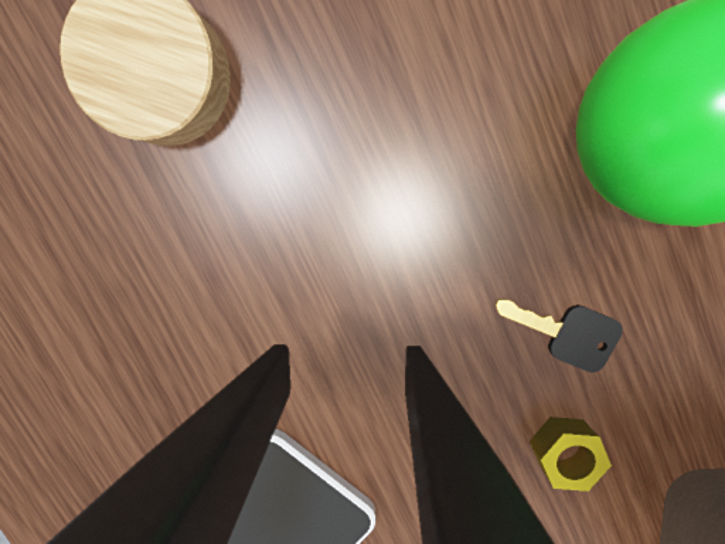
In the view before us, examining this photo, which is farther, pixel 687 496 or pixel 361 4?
pixel 687 496

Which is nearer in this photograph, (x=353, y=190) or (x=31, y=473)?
(x=353, y=190)

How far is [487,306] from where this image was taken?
0.17 m

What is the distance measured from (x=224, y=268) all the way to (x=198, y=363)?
0.04 m

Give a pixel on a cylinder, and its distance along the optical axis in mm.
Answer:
(145, 68), 141 mm

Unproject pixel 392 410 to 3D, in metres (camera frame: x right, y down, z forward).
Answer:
(0.014, 0.062, 0.185)

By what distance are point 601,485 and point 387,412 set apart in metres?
0.10

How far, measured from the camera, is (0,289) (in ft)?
0.58

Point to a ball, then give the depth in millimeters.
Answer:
(660,119), 108 millimeters

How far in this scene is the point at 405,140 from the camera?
163 mm

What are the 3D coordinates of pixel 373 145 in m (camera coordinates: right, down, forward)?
(0.004, -0.050, 0.164)

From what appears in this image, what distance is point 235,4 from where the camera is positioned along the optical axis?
0.509 feet

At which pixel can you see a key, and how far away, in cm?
(572, 333), 17.3 cm

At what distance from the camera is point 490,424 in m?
0.18

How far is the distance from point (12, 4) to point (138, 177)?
77 mm

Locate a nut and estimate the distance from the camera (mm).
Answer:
(578, 463), 182 mm

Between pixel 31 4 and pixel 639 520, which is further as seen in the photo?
pixel 639 520

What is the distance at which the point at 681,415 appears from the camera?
0.599 feet

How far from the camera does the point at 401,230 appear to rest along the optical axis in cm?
17.0

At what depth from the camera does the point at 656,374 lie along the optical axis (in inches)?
7.06

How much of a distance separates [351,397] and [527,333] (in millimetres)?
81
